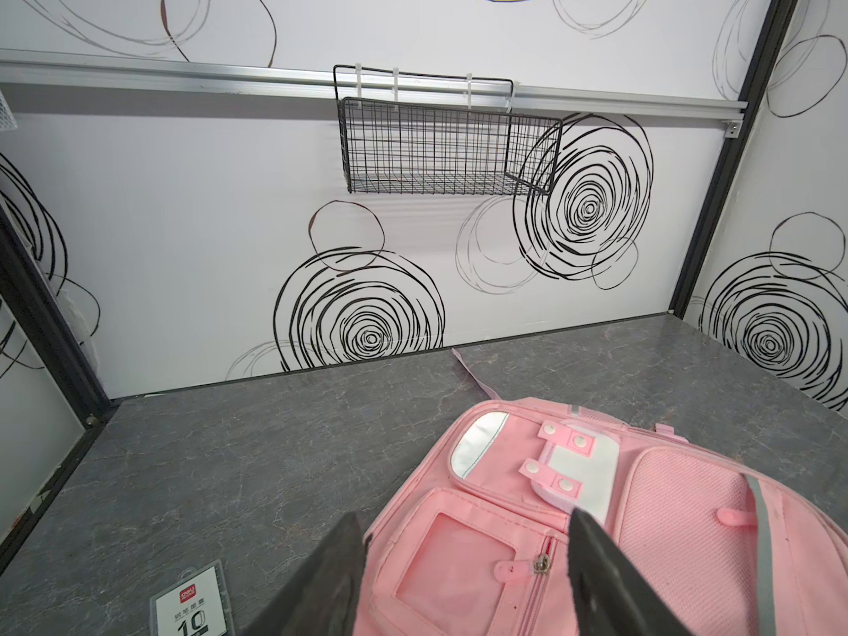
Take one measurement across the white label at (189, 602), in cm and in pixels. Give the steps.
Actual size: about 5.8 cm
Edges: (156, 605), (221, 601)
Size in pixels = sqrt((221 - 156)^2 + (605 - 601)^2) = 65 px
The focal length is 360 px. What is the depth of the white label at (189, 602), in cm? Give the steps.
Depth = focal length * actual size / size in pixels = 360 * 5.8 / 65 = 32.1 cm
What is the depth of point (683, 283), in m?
0.885
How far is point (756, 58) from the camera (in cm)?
68.4
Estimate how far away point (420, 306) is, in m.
0.710
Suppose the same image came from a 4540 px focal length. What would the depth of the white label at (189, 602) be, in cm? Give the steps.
Depth = focal length * actual size / size in pixels = 4540 * 5.8 / 65 = 405.1 cm
